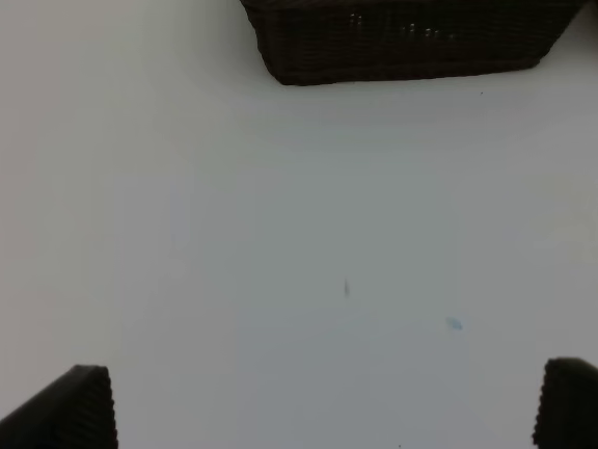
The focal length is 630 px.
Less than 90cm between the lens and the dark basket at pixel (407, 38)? Yes
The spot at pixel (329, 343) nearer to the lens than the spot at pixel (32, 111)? Yes
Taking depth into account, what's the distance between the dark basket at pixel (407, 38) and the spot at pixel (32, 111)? About 29.5cm
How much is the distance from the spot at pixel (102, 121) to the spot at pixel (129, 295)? About 15.8cm
